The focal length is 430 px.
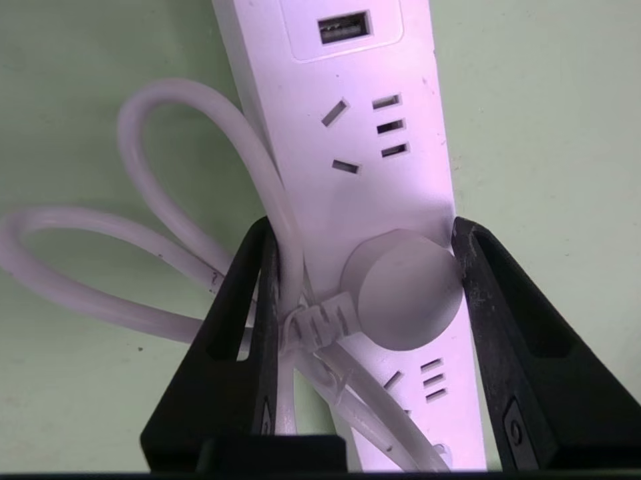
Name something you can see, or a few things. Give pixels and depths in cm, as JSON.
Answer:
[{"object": "round plug", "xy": [410, 293], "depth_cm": 12.7}]

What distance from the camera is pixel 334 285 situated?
0.14 meters

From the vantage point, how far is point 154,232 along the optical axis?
5.68 inches

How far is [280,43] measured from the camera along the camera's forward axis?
0.12 m

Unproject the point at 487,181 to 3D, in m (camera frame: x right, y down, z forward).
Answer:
(0.066, -0.023, 0.167)

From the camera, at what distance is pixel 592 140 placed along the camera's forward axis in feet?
0.56

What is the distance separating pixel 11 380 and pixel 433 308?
150 millimetres

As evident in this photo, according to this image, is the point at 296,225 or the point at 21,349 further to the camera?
the point at 21,349

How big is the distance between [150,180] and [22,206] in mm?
44

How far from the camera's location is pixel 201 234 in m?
0.15

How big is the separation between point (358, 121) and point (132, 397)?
13.1 centimetres

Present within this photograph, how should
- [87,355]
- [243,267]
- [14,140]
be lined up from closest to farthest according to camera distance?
[243,267]
[14,140]
[87,355]

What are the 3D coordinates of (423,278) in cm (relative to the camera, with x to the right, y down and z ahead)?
(3.1, 1.1, 12.7)

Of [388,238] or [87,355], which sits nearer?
[388,238]

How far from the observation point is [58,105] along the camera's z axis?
0.445 ft

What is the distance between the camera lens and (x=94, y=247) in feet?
0.49

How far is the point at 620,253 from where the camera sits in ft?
0.62
